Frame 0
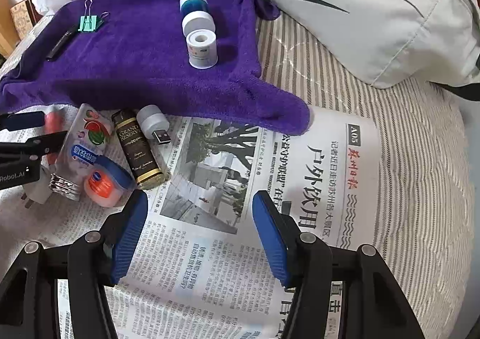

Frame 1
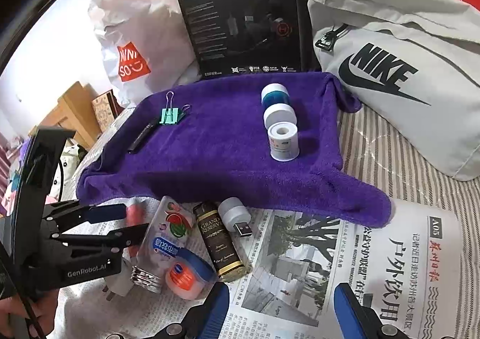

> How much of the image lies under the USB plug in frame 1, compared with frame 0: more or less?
less
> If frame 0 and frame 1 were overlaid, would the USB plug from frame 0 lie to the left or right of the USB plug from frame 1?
left
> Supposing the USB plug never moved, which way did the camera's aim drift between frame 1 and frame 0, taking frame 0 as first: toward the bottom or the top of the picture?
the top
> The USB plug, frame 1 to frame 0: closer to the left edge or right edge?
left edge
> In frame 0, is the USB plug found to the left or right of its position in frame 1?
left
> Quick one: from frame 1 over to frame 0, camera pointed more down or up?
down
